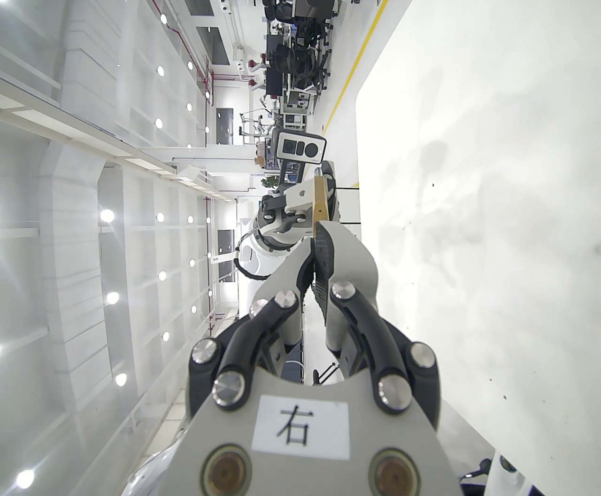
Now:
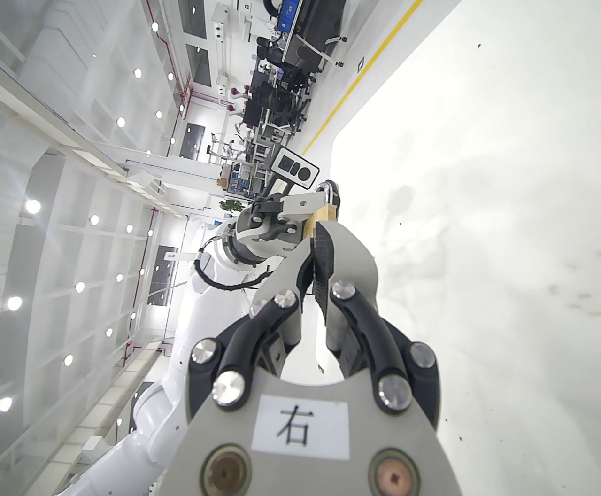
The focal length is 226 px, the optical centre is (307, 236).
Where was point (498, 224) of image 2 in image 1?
[540, 174]
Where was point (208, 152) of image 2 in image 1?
[241, 133]
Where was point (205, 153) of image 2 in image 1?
[239, 135]
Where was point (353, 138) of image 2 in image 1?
[375, 90]
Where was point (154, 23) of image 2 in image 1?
[162, 15]
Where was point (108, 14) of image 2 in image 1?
[119, 22]
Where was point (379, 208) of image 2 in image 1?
[411, 167]
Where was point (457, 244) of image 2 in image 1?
[495, 202]
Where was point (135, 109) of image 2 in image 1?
[167, 107]
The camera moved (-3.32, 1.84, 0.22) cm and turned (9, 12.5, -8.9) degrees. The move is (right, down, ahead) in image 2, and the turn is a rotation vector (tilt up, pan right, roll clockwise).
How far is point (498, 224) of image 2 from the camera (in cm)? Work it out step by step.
Same point in image 1: (540, 174)
Lens distortion: too large to triangulate
Depth by eye ≈ 20.8 cm
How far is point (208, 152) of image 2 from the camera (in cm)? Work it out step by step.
Same point in image 1: (241, 133)
Lens distortion: small
With the camera's turn undone = (241, 133) rotated by (-9, -12.5, 8.9) degrees = (204, 154)
Disparity in x = 204 - 208 = -4 px, too small to triangulate
Depth by eye ≈ 614.4 cm
